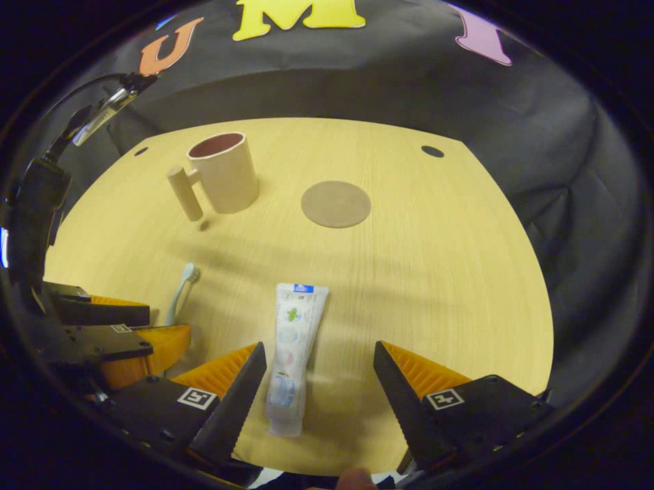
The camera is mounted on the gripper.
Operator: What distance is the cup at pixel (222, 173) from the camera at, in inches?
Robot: 8.9
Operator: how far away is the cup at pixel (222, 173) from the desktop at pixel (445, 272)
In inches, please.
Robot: 11.6
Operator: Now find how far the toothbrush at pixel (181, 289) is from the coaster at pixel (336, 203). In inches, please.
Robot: 9.1
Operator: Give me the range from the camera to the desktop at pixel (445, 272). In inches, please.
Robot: 9.1
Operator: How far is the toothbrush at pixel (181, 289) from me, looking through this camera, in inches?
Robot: 7.9
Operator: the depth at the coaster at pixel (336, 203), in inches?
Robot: 11.6
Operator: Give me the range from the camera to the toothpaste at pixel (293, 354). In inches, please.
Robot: 6.3
